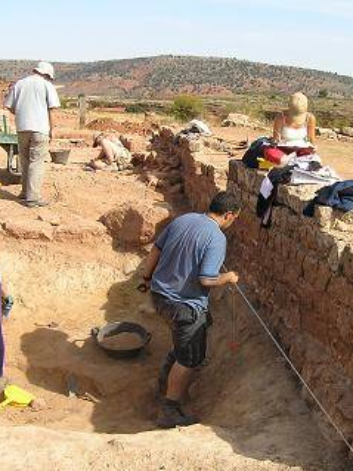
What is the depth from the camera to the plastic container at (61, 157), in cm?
1066.4
